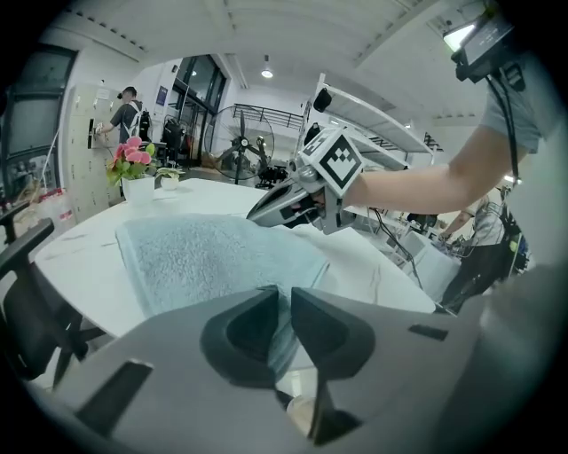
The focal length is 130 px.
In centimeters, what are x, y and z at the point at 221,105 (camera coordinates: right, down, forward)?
(-285.5, -543.0, 462.2)

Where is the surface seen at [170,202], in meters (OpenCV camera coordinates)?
(-0.298, -0.056, 0.291)

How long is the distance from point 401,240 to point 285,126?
22.960 feet

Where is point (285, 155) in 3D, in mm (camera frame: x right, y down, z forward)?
(81, -3353, 6140)

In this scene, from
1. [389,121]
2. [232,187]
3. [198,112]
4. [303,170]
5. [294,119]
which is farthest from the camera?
[294,119]

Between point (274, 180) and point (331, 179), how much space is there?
293.1 centimetres

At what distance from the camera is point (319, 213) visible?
0.675 ft

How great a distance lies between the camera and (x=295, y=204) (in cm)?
18.6

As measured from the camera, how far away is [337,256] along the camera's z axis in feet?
0.832

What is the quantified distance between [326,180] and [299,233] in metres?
0.172

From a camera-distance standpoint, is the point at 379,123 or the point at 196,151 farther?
the point at 196,151

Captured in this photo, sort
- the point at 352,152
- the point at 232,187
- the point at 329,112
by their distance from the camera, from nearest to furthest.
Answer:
the point at 352,152 → the point at 232,187 → the point at 329,112

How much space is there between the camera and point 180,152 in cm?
321.6

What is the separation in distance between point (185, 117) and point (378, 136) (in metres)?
5.250

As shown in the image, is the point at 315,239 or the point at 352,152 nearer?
the point at 352,152

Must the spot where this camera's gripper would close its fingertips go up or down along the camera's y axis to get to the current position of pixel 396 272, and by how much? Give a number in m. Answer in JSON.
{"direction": "down", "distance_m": 0.055}

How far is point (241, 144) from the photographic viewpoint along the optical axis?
3.945 feet

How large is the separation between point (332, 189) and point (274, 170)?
2842mm

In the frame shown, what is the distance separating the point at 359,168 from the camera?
166 mm

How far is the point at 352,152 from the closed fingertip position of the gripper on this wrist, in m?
0.178

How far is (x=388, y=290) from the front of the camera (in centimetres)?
18.1

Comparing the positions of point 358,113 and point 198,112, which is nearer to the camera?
point 358,113

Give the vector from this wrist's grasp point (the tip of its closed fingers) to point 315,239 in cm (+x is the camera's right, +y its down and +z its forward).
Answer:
(6.5, -1.7, 19.2)

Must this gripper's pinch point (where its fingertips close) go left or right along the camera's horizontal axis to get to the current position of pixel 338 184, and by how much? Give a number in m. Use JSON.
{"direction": "right", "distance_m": 0.065}

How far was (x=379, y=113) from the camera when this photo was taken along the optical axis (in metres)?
1.065

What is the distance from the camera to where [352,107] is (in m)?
1.183

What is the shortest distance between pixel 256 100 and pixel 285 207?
312.30 inches
